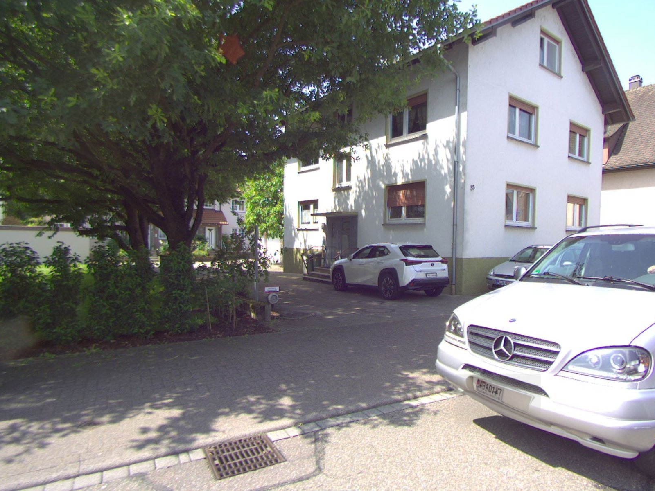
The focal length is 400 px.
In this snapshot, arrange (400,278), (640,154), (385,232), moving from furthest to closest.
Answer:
(640,154) → (385,232) → (400,278)

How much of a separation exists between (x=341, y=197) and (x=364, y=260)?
5.22m

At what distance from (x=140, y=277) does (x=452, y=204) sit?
8.65 meters

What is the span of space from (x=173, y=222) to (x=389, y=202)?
23.4 feet

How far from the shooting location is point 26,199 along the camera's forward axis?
14.8 m

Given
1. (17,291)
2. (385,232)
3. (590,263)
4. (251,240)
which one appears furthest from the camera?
(385,232)

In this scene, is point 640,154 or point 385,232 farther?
point 640,154

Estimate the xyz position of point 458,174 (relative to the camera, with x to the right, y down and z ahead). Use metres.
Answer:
(3.85, -1.98, 11.64)

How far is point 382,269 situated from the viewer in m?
11.0

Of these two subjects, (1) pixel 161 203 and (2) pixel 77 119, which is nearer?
(2) pixel 77 119

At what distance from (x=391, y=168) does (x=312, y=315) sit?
302 inches

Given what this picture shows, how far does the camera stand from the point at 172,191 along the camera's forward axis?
10918mm

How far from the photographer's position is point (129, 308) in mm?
5978

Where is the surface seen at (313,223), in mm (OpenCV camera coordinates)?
(-656, -1000, 19307)

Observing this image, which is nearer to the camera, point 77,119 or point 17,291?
point 77,119

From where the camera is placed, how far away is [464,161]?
11.6 meters

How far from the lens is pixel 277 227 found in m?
26.8

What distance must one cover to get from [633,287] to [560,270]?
84 centimetres

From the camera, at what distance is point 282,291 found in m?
11.9

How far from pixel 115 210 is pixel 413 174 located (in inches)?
528

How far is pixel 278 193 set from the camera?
86.6 feet

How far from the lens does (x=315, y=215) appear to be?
1909 cm

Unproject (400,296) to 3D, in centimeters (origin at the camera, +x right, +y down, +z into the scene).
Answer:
(193, 130, 1051)
